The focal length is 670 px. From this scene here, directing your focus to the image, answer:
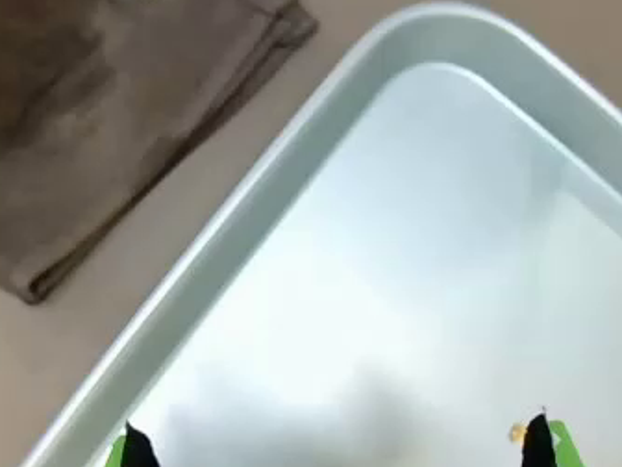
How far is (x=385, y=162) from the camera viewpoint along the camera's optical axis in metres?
0.26

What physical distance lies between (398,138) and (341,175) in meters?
0.03

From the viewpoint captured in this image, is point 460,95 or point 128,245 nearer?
point 128,245

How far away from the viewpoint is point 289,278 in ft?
0.82

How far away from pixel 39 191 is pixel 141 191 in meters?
0.04

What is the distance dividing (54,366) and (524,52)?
21.9 cm

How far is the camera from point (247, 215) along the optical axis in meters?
0.23

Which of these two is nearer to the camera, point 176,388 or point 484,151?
point 176,388

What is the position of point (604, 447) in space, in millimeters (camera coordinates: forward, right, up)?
(256, 123, -89)

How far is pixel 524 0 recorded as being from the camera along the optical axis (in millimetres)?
291

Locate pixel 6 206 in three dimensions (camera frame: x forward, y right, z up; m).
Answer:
(0.233, -0.112, 0.010)

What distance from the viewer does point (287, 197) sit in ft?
0.82

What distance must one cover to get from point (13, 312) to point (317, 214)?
121 mm

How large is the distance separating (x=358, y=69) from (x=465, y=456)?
153mm

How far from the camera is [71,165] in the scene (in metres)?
0.24

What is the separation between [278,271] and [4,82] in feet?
0.43

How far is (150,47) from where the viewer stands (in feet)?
0.82

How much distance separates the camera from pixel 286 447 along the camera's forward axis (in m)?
0.24

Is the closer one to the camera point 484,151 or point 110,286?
point 110,286

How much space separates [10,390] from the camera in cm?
23.2

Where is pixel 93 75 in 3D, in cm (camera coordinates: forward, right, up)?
(24.6, -8.3, 6.1)
